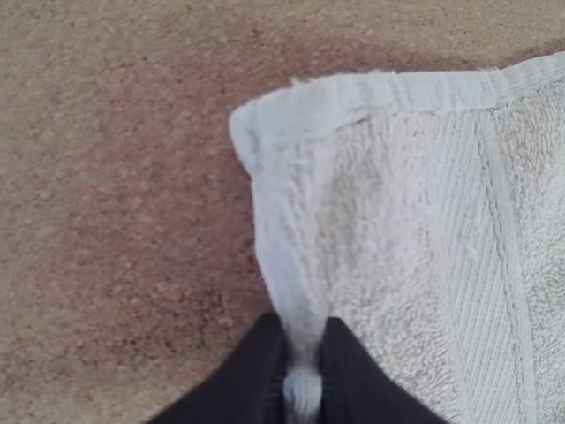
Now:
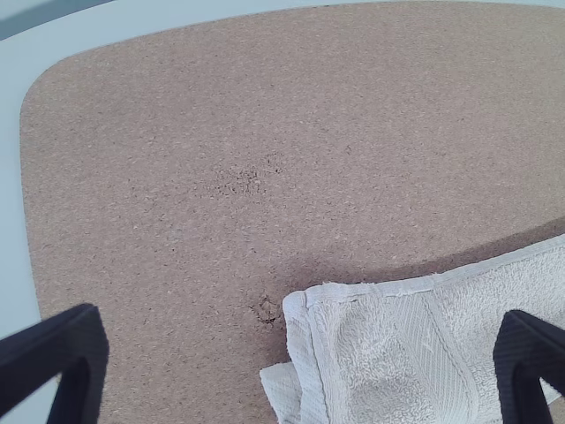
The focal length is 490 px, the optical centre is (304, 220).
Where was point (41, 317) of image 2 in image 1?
out of view
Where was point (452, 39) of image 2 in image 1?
out of view
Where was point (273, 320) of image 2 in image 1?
out of view
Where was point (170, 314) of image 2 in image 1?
out of view
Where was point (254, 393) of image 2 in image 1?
out of view
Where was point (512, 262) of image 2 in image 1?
out of view
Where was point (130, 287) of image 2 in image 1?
out of view
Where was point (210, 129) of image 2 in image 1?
[98, 176]
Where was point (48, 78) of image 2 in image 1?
out of view
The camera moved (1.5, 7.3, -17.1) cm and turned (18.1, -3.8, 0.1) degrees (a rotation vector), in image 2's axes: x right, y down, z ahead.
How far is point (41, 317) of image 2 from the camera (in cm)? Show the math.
Match in image 1: out of view, so can't triangulate
Depth by eye: about 21.7 cm
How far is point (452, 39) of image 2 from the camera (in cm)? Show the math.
Match in image 1: out of view, so can't triangulate
Depth by eye: about 32.7 cm
